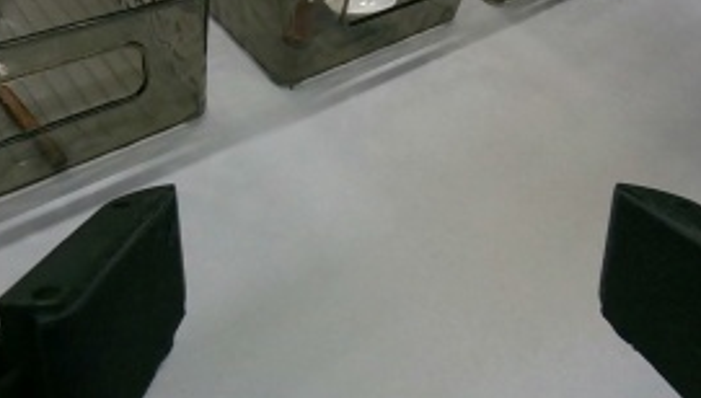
Question: Estimate the distance from the camera to the surface at 187,337.
Answer: about 22.0 centimeters

Question: For the surface at 606,45 and the surface at 86,65, which is farther from the camera?
Answer: the surface at 606,45

Question: Please tell me the depth of the surface at 565,96 as seen from the camera.
Answer: about 35.8 centimeters

Question: the depth at the surface at 86,357?
Answer: about 6.9 centimeters

